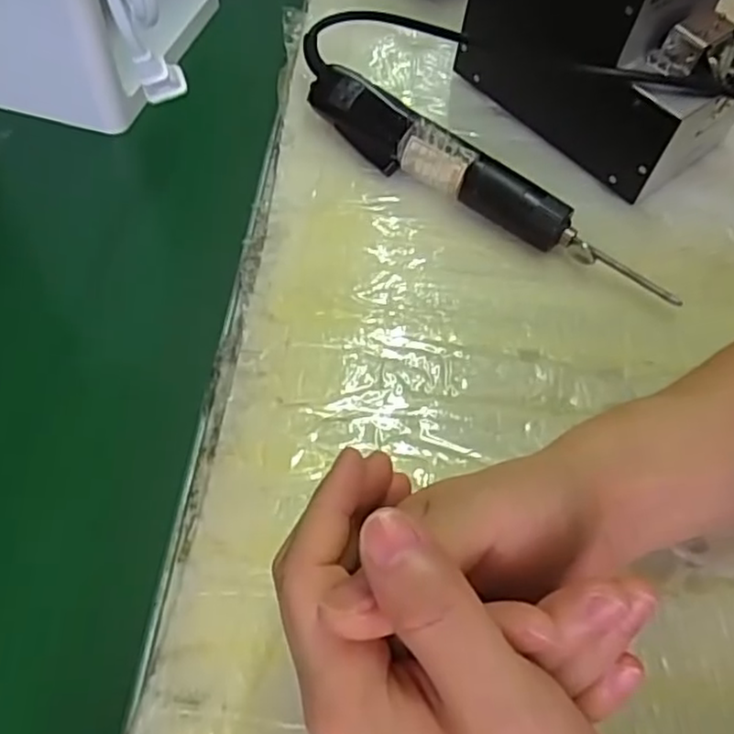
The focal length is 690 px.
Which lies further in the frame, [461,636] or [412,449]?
[412,449]

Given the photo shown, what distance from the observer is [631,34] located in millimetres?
398

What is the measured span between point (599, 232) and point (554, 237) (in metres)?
0.05

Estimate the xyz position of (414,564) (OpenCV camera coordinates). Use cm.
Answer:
(1.3, 5.2, 18.9)

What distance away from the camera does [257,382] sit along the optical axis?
1.223 ft

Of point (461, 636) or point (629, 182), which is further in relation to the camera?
point (629, 182)

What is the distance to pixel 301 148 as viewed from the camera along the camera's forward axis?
47.0 cm

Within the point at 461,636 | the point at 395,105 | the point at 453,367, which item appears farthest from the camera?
the point at 395,105

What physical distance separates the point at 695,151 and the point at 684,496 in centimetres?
32.3

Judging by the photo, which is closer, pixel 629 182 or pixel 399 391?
pixel 399 391

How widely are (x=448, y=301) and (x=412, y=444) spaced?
97 millimetres

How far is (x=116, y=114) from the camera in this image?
0.48 m

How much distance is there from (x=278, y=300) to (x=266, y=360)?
4.2cm

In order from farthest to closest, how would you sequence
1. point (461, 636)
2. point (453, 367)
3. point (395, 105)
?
point (395, 105), point (453, 367), point (461, 636)

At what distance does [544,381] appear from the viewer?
1.263 ft

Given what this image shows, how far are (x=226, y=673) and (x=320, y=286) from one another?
0.21 metres

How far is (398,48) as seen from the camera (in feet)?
1.77

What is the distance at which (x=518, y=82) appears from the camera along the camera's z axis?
1.597 feet

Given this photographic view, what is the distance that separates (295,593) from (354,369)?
0.597ft

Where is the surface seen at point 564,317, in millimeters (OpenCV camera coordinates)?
(120, -30, 413)

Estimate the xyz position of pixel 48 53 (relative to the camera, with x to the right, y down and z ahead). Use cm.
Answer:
(-21.3, -21.0, 45.4)

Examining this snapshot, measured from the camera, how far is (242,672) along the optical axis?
30.1 centimetres

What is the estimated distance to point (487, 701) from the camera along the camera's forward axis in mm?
176
